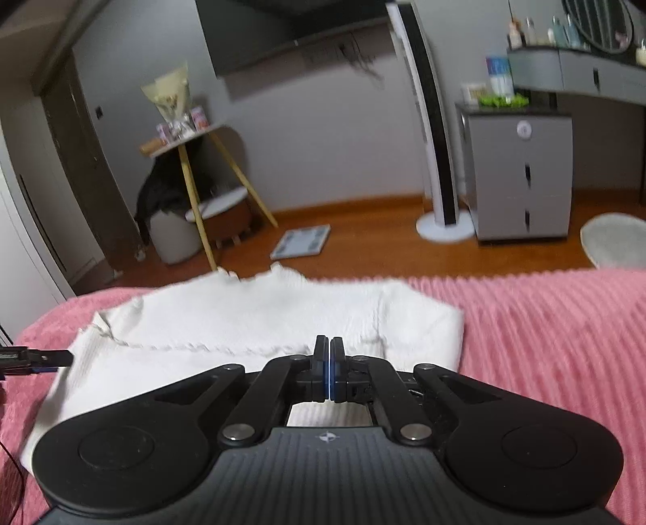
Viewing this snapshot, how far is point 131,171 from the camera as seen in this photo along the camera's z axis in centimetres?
201.2

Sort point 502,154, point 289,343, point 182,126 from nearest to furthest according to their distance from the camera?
point 289,343 → point 502,154 → point 182,126

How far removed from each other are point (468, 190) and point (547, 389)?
1254mm

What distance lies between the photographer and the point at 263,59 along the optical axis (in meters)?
1.26

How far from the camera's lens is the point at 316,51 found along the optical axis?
3.986ft

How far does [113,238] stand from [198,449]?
11.007ft

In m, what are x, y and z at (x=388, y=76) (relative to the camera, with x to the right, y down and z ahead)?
(0.305, -0.940, 1.209)

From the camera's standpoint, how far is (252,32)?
1.12 meters

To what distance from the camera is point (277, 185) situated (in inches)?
69.03

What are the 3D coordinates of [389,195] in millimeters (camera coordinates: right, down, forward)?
(353, -417, 1593)

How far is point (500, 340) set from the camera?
0.18 m

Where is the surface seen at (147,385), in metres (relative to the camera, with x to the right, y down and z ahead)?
(-0.139, 0.089, 0.195)

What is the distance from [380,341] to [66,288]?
1.80 meters

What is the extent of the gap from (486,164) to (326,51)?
3.147ft

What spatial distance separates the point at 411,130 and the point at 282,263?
92.5cm

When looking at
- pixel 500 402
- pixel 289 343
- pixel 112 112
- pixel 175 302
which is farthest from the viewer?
pixel 112 112

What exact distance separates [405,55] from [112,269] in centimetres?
286.5

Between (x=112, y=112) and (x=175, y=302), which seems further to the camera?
(x=112, y=112)

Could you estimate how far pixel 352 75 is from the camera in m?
1.26

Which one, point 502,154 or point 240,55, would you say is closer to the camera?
point 502,154

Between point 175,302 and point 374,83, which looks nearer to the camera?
point 175,302

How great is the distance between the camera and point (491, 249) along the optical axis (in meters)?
1.07

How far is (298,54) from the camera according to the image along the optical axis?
1246 mm
